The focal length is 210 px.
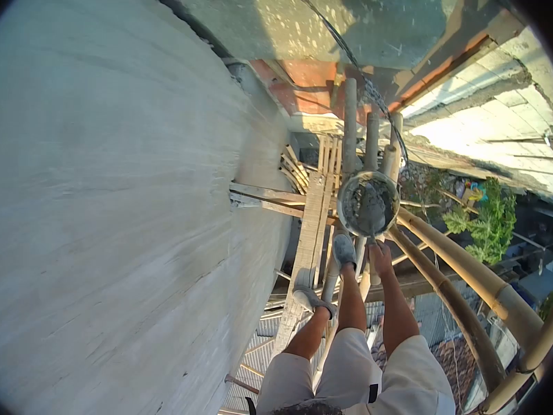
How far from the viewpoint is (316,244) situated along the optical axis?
1.02 m

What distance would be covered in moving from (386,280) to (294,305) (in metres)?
0.70

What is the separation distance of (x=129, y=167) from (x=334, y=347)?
0.76m

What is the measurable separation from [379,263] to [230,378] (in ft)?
5.89

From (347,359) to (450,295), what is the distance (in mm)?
344

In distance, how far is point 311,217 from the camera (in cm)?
99.6

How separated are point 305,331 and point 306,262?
0.35 m

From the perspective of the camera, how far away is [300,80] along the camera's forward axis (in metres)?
1.14

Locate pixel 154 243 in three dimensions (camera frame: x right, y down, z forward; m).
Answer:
(-0.357, 0.105, 0.547)

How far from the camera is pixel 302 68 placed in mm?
971

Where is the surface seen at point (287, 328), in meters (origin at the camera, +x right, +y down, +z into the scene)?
(0.074, 0.712, 1.113)

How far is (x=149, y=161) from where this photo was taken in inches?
18.82

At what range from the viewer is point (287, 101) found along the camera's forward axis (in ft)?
5.15

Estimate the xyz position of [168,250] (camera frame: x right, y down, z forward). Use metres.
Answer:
(-0.350, 0.138, 0.617)

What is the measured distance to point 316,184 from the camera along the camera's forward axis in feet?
3.21

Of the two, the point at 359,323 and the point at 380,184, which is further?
the point at 380,184

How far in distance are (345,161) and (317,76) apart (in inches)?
22.23

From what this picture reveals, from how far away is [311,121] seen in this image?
2.39 meters

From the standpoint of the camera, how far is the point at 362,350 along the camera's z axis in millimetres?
492
